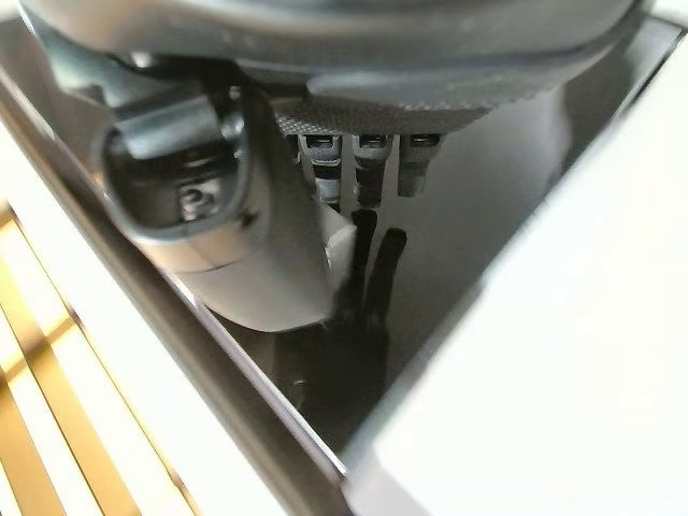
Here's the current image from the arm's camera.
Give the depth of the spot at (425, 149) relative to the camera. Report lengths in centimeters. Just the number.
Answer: 14.2
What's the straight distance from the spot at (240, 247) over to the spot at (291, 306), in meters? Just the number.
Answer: 0.027
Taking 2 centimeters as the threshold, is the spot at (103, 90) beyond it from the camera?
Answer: yes
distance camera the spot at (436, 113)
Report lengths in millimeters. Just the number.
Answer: 73
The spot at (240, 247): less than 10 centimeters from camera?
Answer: yes
